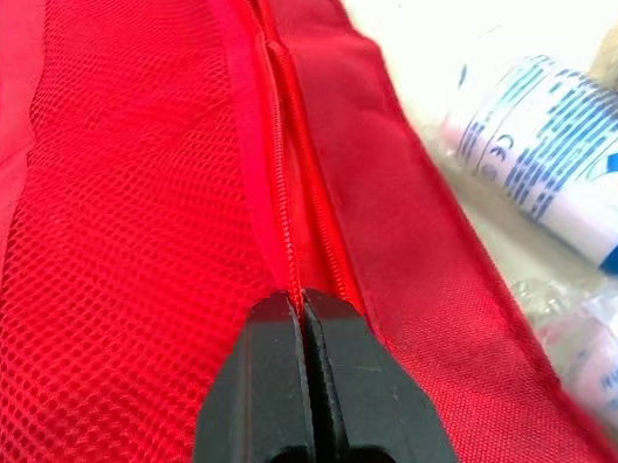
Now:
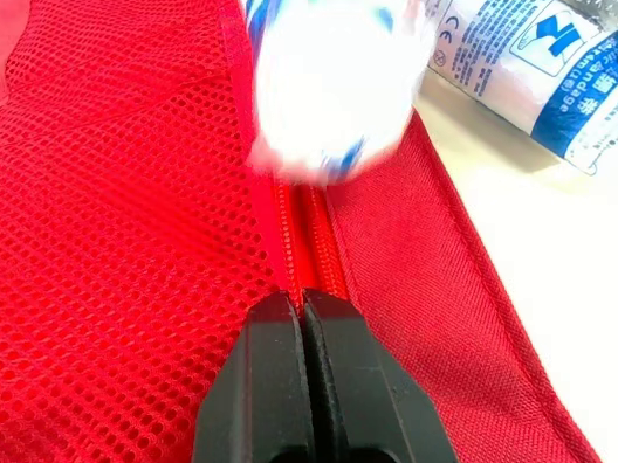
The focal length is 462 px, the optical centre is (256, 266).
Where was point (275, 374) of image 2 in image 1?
on the gripper
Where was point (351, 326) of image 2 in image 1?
on the gripper
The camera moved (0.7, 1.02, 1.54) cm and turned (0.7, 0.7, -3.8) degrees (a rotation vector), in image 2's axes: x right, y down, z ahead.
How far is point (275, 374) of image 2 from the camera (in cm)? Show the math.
In image 1: it moves with the camera, so can't triangulate
Depth by eye ~ 6.5 cm
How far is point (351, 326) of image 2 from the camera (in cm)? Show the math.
In image 1: it moves with the camera, so can't triangulate
Depth by eye ~ 7.4 cm
